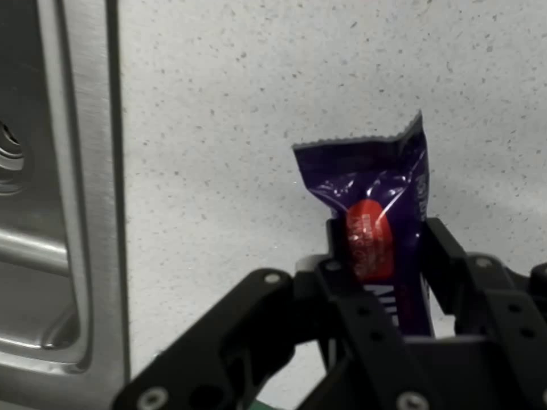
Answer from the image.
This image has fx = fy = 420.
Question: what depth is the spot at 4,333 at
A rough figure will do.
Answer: About 45 cm.

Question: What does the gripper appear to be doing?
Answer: Picking up or placing a wrapped snack

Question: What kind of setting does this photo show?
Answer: It shows a pale, speckled countertop beside a metal sink.

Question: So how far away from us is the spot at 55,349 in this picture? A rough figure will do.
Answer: About 44 cm.

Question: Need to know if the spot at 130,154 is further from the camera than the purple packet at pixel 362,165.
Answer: Yes.

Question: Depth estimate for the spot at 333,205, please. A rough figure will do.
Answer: About 15 cm.

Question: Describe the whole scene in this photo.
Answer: A black gripper reaches in from the bottom and holds a shiny purple wrapped item with a red-orange oval on it. Beneath it is a pale, speckled surface. Along the left side is part of a stainless steel sink.

